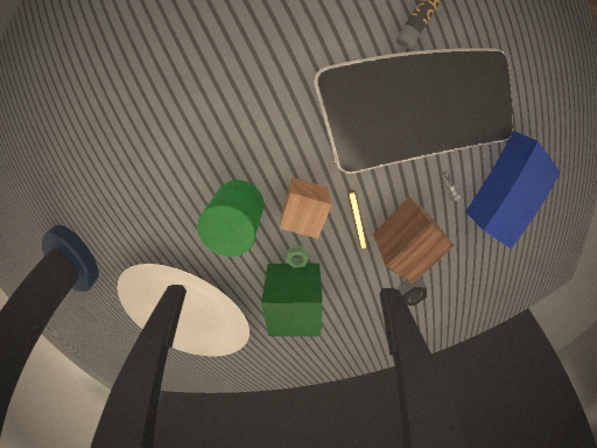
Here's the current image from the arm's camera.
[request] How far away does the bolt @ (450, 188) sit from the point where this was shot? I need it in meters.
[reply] 0.168 m
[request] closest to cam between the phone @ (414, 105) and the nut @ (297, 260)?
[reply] the phone
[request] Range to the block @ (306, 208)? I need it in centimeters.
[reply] 15.7 cm
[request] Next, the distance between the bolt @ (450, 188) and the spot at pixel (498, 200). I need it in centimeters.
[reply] 4.2 cm
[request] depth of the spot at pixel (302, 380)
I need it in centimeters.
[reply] 34.3 cm
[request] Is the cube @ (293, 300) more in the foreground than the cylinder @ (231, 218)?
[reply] no
